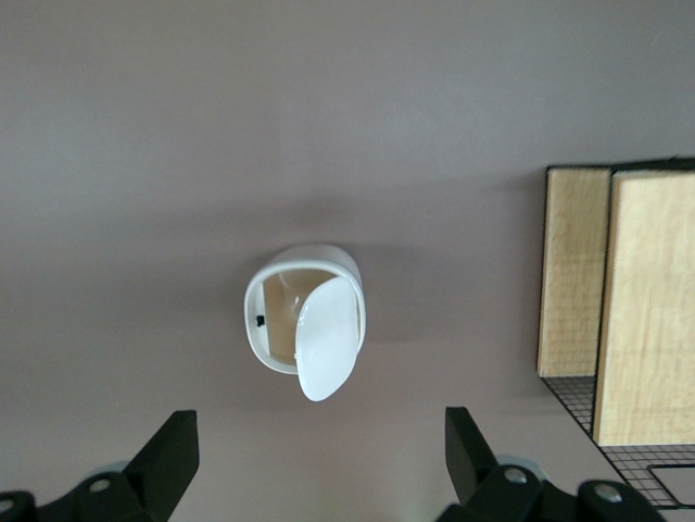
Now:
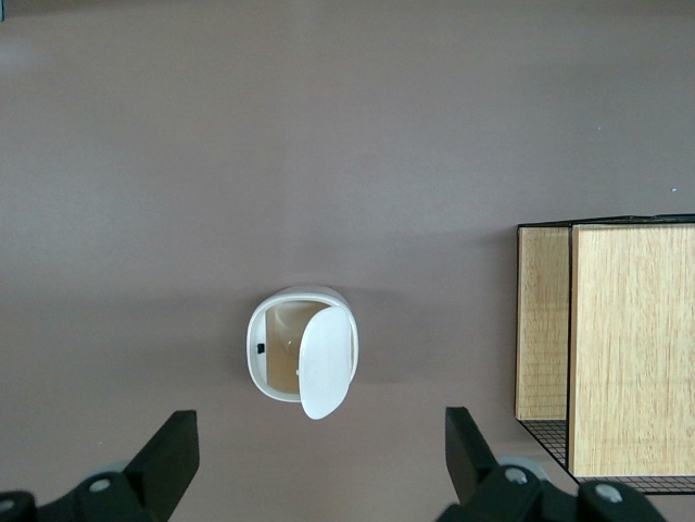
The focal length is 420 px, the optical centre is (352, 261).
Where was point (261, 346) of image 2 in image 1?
[260, 318]
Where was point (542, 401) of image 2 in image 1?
[567, 358]
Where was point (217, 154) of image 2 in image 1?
[199, 99]
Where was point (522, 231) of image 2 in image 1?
[552, 174]
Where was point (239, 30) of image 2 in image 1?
out of view
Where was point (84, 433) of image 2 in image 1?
[98, 396]
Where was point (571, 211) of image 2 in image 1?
[612, 147]
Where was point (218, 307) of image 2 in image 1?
[217, 269]
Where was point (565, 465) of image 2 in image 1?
[589, 432]
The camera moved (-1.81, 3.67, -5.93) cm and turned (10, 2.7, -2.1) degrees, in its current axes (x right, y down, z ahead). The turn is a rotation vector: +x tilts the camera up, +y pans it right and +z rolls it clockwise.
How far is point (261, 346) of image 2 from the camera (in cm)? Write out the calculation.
Match in image 1: (260, 318)
Lens distortion: small
Without the rotation = (260, 318) rotated by (-10, -2.7, 2.1) degrees = (231, 392)
Shift in y = 392 - 346 = 46 px
Pixels from centre = 392 - 261 = 131 px
Depth = (focal length * move down - pixels from centre * move ahead) / shift = (420 * 3.67 - 131 * (-5.93)) / 46 = (1541.4 - (-776.83)) / 46 = 2318.23 / 46 = 50.4 cm
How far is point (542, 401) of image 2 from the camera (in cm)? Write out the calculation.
Match in image 1: (567, 358)
Lens distortion: small
Without the rotation = (567, 358) rotated by (-10, -2.7, 2.1) degrees = (549, 444)
Shift in y = 444 - 401 = 43 px
Pixels from centre = 444 - 261 = 183 px
Depth = (focal length * move down - pixels from centre * move ahead) / shift = (420 * 3.67 - 183 * (-5.93)) / 43 = (1541.4 - (-1085.19)) / 43 = 2626.59 / 43 = 61.1 cm
